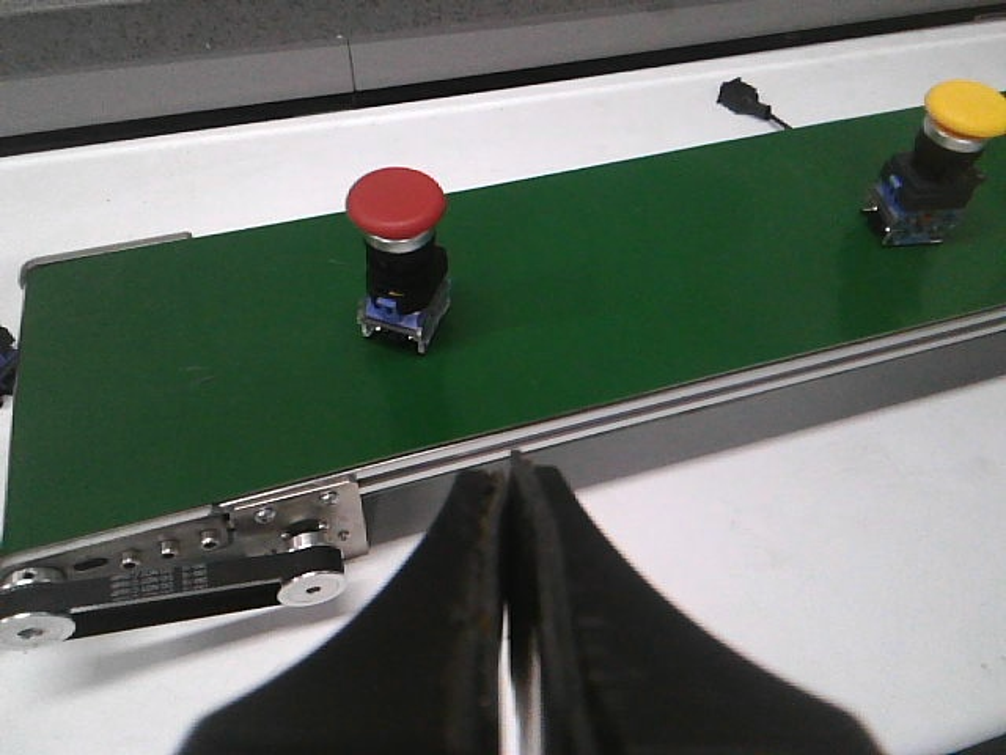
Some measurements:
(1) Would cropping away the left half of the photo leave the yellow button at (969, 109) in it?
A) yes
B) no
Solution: A)
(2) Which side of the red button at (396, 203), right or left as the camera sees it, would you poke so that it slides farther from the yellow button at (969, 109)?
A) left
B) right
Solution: B)
